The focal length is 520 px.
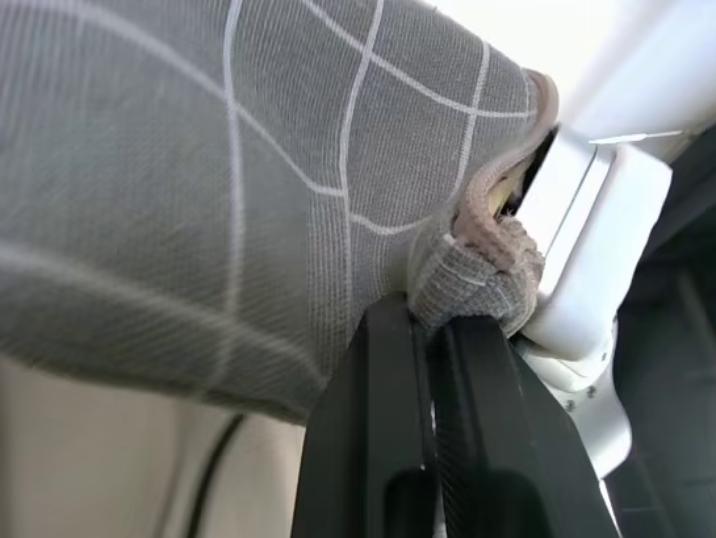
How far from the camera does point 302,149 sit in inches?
4.30

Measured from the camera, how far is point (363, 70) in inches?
4.65

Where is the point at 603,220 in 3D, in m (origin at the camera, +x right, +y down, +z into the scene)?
(0.048, -0.009, 0.100)

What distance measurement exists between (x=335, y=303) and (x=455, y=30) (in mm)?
78

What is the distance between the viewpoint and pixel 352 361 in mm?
72

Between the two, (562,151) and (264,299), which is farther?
(562,151)

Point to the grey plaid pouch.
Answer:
[212,190]

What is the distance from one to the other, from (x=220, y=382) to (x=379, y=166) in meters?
0.059

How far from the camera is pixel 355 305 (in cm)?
9.6

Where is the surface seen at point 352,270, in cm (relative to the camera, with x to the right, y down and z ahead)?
(-0.1, 0.0, 10.0)

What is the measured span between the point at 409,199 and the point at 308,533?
0.074 meters

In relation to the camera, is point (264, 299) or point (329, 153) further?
point (329, 153)

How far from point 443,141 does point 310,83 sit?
0.034 meters

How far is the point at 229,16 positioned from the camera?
97mm

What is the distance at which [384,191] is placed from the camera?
11.4cm

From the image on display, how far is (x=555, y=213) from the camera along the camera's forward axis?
108 millimetres

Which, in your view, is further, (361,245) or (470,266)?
(361,245)

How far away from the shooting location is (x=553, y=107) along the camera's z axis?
13.0 cm
